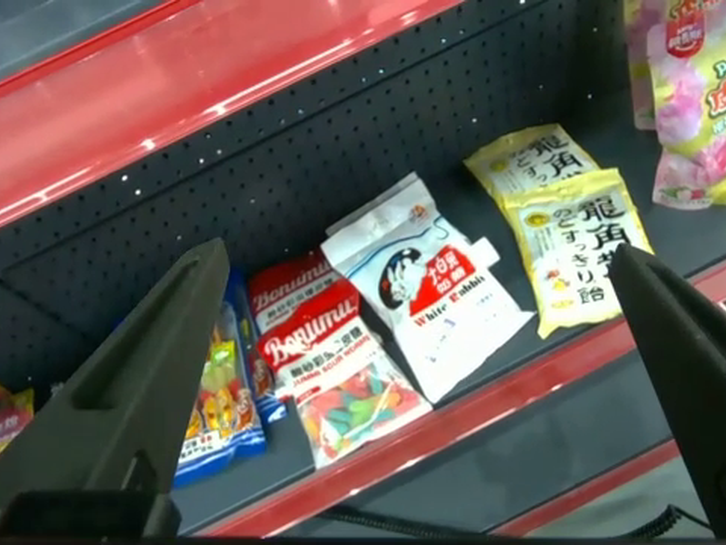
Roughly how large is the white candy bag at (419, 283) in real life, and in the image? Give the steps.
Real span ~ 21.0 cm
Edge pixels: (363, 215), (483, 361)
Span in pixels = sqrt((483 - 363)**2 + (361 - 215)**2) = 189 px
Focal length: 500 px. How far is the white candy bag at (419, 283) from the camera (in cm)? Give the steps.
Distance from the camera = focal length * real span / span in pixels = 500 * 21.0 / 189 = 55.6 cm
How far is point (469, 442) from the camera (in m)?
0.847
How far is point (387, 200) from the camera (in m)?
0.570
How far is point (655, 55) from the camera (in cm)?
44.4
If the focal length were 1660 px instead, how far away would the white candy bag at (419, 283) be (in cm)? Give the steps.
Distance from the camera = focal length * real span / span in pixels = 1660 * 21.0 / 189 = 184.4 cm
